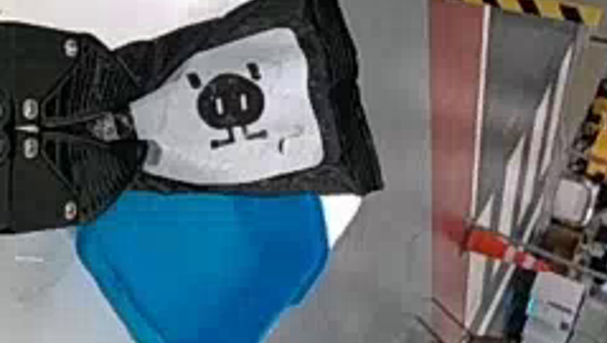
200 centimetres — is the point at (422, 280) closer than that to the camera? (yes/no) no
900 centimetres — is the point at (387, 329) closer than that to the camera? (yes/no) yes
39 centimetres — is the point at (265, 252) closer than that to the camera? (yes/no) no
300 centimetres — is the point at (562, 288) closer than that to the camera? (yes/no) no
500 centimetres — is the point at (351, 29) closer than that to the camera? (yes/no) yes
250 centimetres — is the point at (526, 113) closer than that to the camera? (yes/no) no
